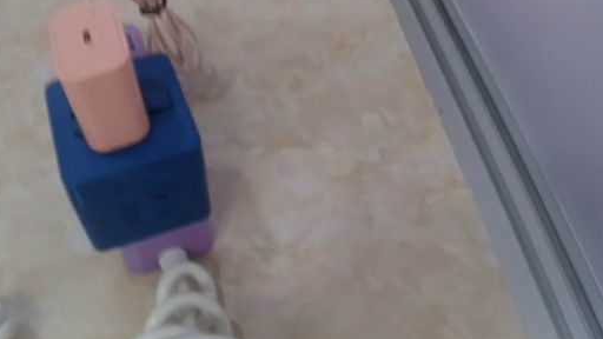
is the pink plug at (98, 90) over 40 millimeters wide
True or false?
False.
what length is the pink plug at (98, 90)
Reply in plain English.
Best guess, 60 millimeters.
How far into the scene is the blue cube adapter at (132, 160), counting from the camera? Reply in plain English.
233 millimeters, roughly.
